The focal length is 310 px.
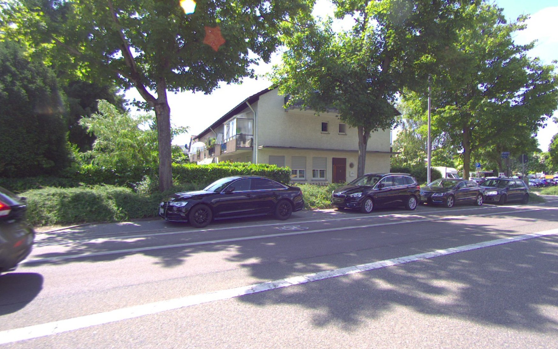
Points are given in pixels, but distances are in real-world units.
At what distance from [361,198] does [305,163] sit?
11.6 m

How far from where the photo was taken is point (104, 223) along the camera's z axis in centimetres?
902

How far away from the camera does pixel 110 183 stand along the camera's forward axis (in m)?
13.9

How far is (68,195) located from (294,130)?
67.2ft

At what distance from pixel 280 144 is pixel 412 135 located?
55.0 feet

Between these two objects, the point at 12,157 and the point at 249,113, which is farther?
the point at 249,113

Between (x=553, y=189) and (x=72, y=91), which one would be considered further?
(x=553, y=189)

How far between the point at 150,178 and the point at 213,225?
464cm

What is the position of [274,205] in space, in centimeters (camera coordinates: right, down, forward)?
(-15, 101, 1059)

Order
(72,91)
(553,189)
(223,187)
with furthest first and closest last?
1. (553,189)
2. (72,91)
3. (223,187)

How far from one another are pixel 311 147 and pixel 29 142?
53.4ft

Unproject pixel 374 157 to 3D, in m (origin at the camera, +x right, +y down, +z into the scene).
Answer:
(8.09, -1.38, 26.65)

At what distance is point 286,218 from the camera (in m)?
10.6

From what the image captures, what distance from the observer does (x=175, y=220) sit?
31.5ft

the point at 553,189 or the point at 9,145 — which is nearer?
the point at 9,145

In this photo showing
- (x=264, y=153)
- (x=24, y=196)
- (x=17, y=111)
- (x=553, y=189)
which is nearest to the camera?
(x=24, y=196)

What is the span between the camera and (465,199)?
1684cm

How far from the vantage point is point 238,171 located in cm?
1708

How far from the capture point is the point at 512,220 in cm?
1007

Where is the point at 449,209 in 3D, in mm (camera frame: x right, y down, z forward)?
(7512, 1460, 13861)

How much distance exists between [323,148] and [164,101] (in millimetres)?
14426

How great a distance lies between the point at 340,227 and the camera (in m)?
8.58

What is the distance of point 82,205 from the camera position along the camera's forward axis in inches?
163
